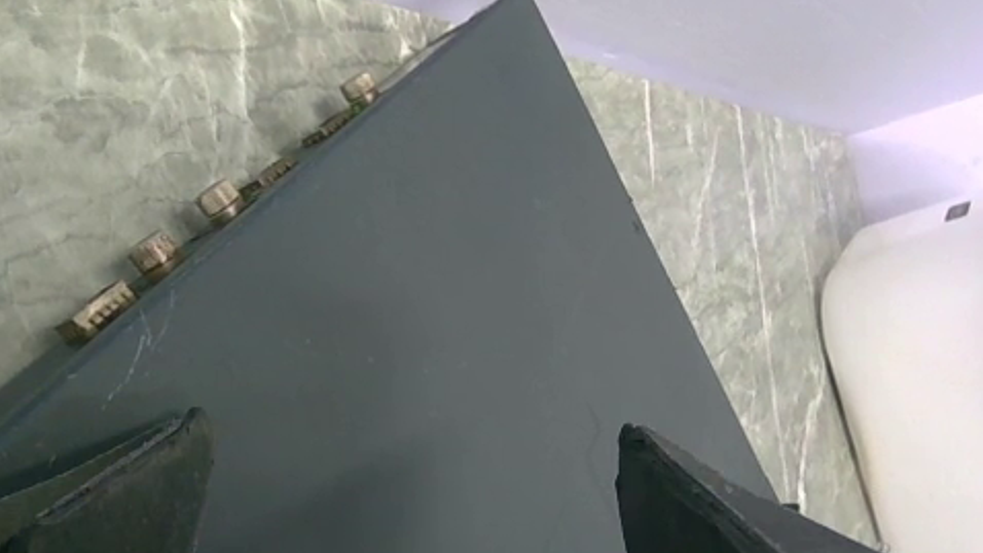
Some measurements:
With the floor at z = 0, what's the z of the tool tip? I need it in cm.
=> The drop is 7.9 cm.
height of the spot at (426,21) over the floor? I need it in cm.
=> Its height is 0.0 cm.
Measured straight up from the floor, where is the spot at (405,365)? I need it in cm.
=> It's 4.1 cm up.
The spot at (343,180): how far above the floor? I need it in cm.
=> Its height is 4.0 cm.
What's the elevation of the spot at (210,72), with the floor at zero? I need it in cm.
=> Its height is 0.0 cm.
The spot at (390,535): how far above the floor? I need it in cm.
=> It's 4.1 cm up.
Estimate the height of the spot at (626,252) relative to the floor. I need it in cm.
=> Its height is 4.4 cm.
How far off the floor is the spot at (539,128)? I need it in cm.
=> Its height is 4.2 cm.
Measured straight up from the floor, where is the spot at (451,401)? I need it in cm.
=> It's 4.2 cm up.
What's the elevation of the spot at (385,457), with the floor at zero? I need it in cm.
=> It's 4.1 cm up.
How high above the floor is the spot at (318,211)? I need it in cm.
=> It's 4.0 cm up.
